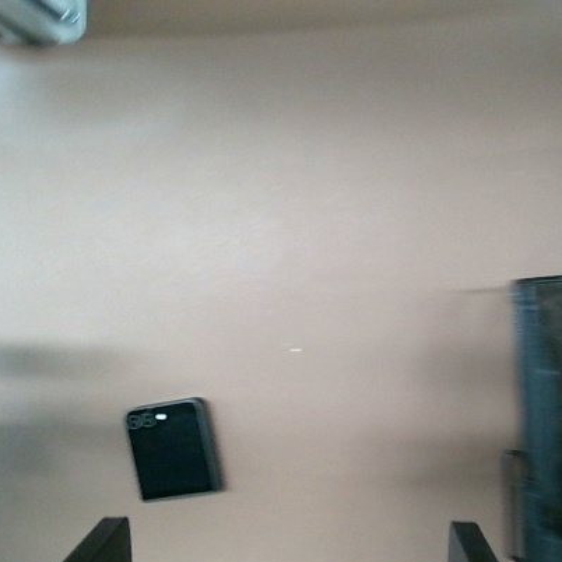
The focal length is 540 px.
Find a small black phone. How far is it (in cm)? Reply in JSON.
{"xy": [169, 434], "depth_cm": 47.1}
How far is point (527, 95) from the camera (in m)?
0.403
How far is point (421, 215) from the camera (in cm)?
42.3
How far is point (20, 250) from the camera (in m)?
0.480
